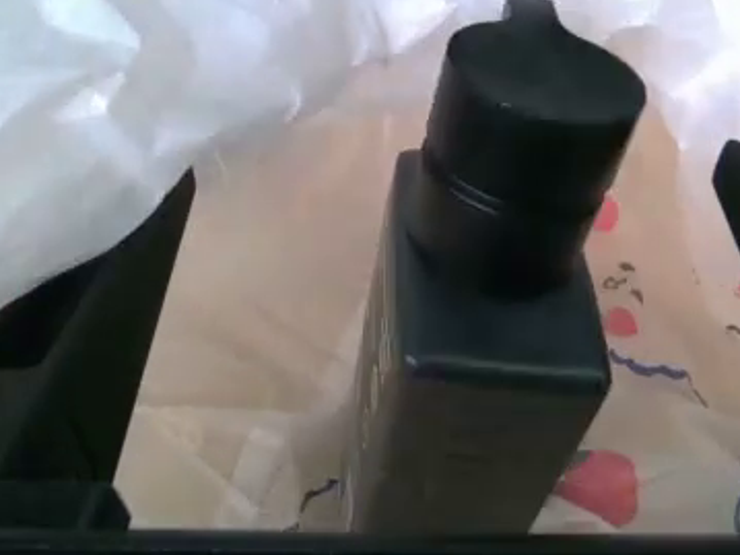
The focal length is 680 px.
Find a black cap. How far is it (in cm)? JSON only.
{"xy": [539, 104], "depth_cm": 9.1}
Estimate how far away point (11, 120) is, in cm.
8.3
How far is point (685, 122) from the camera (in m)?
0.20
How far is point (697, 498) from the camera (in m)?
0.20
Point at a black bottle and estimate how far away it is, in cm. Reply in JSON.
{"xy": [483, 360], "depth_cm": 9.9}
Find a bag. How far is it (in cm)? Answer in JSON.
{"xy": [167, 31], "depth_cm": 9.9}
